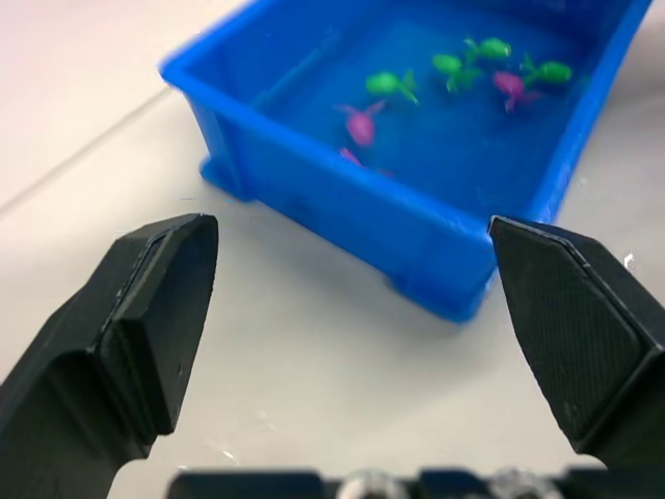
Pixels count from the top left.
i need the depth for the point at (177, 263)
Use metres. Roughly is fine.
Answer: 0.07 m
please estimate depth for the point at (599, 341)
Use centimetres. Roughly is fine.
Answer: 6 cm
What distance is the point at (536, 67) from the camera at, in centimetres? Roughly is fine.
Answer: 29 cm
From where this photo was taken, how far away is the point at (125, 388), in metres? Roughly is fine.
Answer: 0.06 m
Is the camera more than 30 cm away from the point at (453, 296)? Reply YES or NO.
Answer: NO
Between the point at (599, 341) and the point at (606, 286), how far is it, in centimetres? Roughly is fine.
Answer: 1 cm
